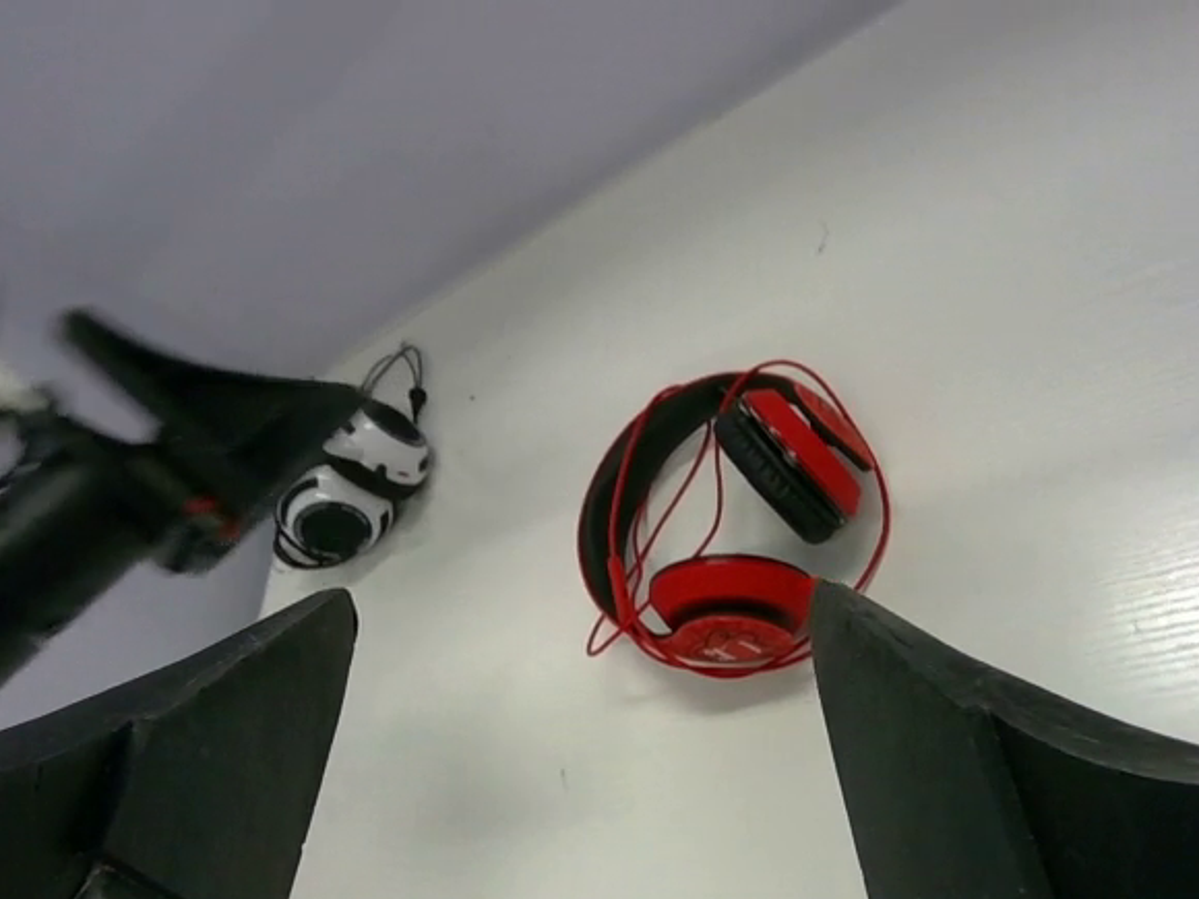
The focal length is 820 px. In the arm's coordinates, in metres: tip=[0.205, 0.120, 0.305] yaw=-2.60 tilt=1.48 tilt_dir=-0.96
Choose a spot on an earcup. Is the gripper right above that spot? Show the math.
Earcup: at (784, 486)
Spot straight below the gripper: (1041, 837)
Offset right in the image ≈ -0.055 m
Offset up in the image ≈ 0.158 m
Image right, in the arm's axes = (cos(yaw), sin(yaw)) = (cos(-2.60), sin(-2.60)) = (-0.857, -0.516)
Image up, in the arm's axes = (-sin(yaw), cos(yaw)) = (0.516, -0.857)
Move = offset right * image right + offset up * image up = -0.055 * (-0.857, -0.516) + 0.158 * (0.516, -0.857) = (0.129, -0.107) m
Goal = tip + move = (0.205, 0.120) + (0.129, -0.107) = (0.334, 0.013) m
Length of the move = sqrt(0.129^2 + (-0.107)^2) = 0.168 m
Lined up (within 0.02 m)? 0.168 >= 0.02, so no
